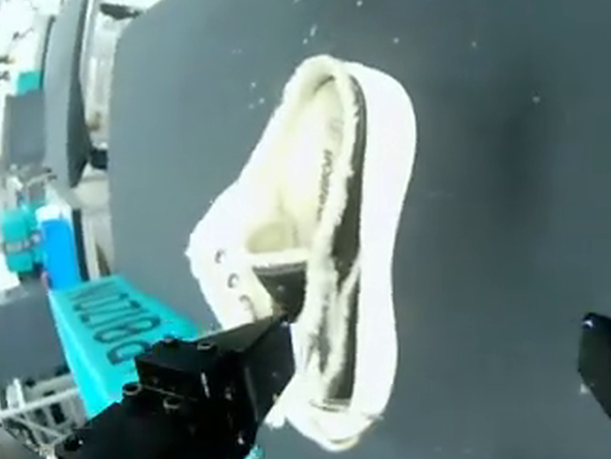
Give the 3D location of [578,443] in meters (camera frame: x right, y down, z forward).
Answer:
(0.155, 0.143, 0.181)

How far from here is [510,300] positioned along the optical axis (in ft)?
0.654

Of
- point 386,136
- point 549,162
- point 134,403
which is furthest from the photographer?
point 386,136

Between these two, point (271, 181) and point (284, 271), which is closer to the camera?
point (284, 271)

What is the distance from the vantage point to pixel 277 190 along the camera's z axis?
9.73 inches

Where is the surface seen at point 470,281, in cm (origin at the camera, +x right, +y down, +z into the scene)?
(9.4, 3.1, 21.5)

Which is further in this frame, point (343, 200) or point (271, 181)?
point (271, 181)

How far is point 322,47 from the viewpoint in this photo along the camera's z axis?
0.265 meters

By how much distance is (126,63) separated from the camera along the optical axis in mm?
580

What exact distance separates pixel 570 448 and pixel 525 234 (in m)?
0.150

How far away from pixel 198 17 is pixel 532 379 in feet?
1.504

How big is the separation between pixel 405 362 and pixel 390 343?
0.018 meters

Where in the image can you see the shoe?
[314,239]

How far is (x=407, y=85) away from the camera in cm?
22.2

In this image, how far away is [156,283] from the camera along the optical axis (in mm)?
561

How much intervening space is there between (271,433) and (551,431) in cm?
32.0

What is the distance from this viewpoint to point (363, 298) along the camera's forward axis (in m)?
0.240

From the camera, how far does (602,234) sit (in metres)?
0.156
